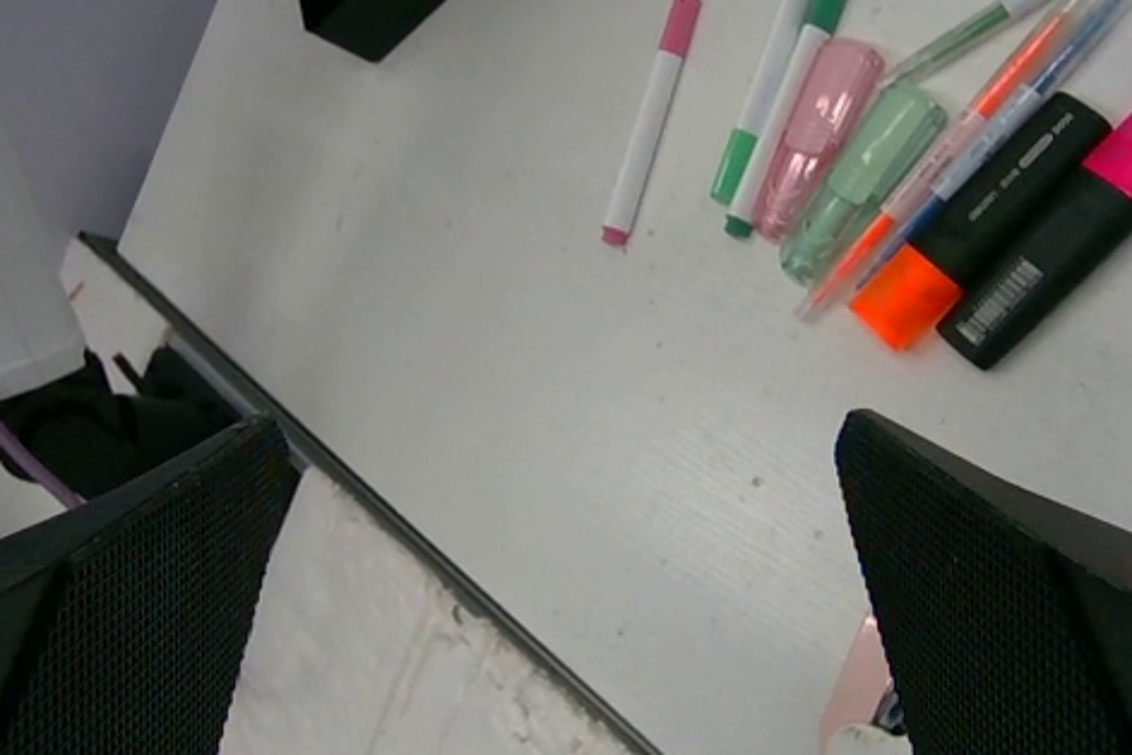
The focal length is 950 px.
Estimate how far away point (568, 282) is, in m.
0.455
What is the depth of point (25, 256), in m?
0.453
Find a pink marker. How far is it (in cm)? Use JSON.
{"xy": [686, 6], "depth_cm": 43.8}
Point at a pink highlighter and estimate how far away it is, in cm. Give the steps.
Position in the image: (847, 68)
Edge pixels: (765, 236), (860, 44)
Span in pixels = √((860 − 765)² + (236 − 44)²) = 214 px
Actual span ≈ 8.4 cm
Distance from the camera = focal length × actual span / span in pixels = 950 × 8.4 / 214 = 37.3 cm
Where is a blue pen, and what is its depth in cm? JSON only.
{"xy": [1104, 18], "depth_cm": 32.6}
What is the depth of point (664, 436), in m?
0.404
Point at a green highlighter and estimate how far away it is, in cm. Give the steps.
Position in the image: (904, 116)
Edge pixels: (786, 273), (926, 92)
Span in pixels = √((926 − 786)² + (273 − 92)²) = 229 px
Actual span ≈ 8.6 cm
Distance from the camera = focal length × actual span / span in pixels = 950 × 8.6 / 229 = 35.7 cm
